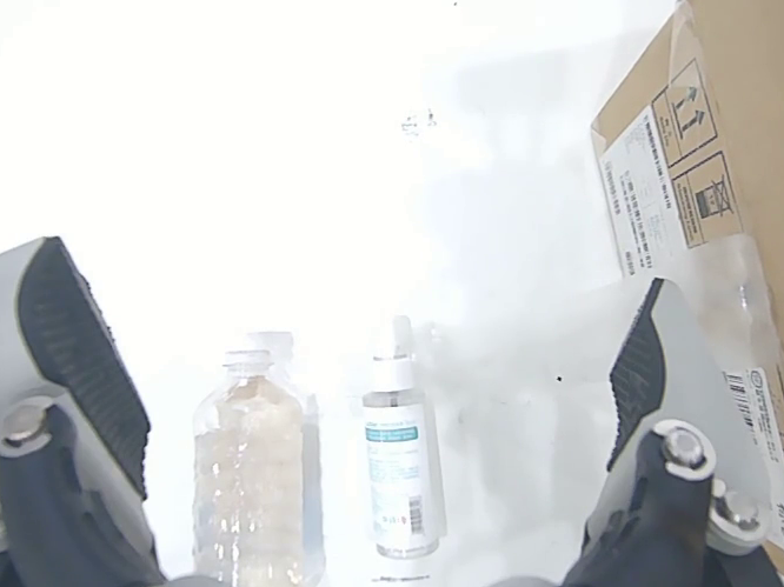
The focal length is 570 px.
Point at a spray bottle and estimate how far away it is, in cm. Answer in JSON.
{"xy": [402, 453], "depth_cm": 32.8}
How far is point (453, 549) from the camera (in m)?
0.355
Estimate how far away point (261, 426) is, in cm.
37.1
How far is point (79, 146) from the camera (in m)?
0.413
